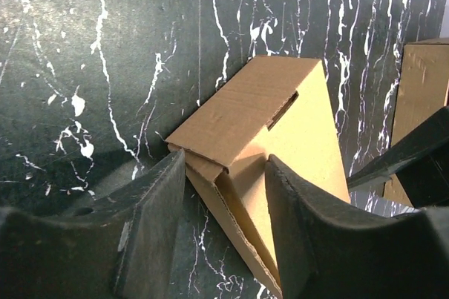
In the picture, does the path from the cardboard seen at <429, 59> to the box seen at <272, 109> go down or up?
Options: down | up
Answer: down
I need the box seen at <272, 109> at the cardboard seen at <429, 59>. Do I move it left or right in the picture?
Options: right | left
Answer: right
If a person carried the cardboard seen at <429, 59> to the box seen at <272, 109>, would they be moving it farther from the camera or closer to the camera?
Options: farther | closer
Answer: closer
